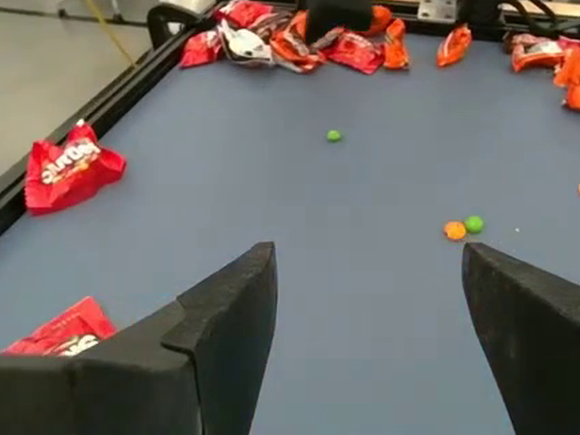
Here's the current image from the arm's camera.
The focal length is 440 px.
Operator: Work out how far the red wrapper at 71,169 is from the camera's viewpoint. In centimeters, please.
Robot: Roughly 35.4cm from the viewpoint.
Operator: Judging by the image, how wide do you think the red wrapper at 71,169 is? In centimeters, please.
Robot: Maybe 4.6cm.
